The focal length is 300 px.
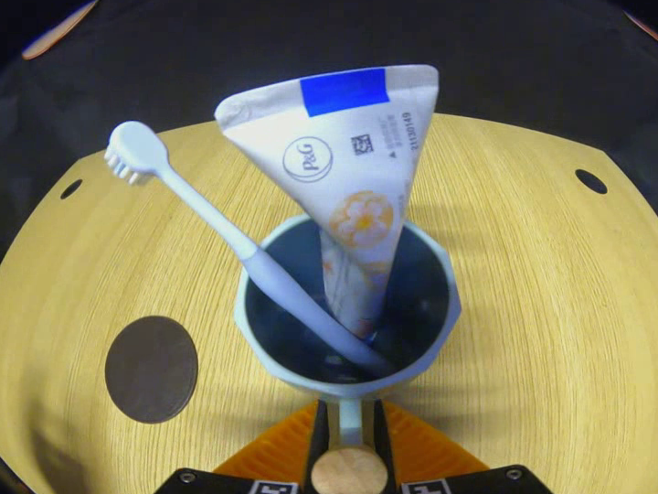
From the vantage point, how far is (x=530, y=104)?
0.323 metres

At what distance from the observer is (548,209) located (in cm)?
25.4

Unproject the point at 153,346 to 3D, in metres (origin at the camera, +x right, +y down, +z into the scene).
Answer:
(-0.128, 0.074, 0.179)

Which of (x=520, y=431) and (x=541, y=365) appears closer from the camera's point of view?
(x=520, y=431)

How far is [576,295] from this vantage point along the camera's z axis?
18.8 cm

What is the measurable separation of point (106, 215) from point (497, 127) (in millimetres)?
531

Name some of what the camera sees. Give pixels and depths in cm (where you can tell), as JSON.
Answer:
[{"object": "white toothbrush", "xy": [188, 204]}, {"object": "toothpaste tube", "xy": [344, 155]}, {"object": "wooden desktop", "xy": [563, 327], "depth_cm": 17.1}, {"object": "dark round coaster", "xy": [153, 368], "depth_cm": 16.8}, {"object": "pale blue cup", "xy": [440, 338]}]

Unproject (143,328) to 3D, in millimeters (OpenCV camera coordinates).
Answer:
(-140, 62, 188)

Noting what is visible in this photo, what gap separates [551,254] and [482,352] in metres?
0.132

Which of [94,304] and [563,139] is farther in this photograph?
[563,139]

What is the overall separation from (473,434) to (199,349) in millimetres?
188

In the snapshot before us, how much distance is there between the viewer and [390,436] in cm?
9.4

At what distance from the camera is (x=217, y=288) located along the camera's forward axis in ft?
0.675

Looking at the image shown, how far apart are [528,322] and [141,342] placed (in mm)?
287

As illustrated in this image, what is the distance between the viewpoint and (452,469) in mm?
63

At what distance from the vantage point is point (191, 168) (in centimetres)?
34.2

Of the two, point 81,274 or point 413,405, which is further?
point 81,274

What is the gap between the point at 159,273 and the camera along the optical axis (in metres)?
0.219
